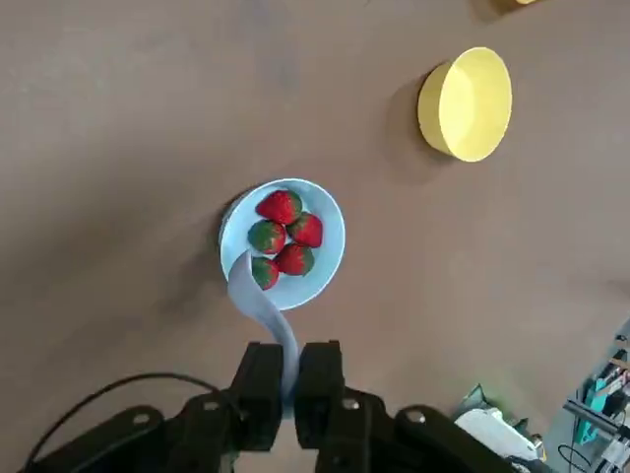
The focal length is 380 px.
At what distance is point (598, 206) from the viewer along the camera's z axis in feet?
2.30

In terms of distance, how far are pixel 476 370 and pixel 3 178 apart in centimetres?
65.1

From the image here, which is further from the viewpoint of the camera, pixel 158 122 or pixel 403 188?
pixel 403 188

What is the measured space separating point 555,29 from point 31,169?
0.64 m

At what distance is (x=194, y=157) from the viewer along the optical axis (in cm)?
32.1

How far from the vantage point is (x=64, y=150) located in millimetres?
274

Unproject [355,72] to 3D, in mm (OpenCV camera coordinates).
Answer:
(38, -169, 381)

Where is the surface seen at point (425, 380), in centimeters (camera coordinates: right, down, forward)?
(15.9, 20.7, 55.9)

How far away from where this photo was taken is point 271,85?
0.34 metres

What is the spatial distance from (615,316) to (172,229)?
0.99m

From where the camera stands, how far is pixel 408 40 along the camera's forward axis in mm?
404

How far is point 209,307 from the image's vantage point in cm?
36.0

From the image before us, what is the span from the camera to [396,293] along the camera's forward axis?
483 millimetres

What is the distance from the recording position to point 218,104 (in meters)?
0.32

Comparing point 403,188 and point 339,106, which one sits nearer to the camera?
point 339,106

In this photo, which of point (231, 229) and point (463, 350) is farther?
point (463, 350)

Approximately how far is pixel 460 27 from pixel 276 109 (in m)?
0.25
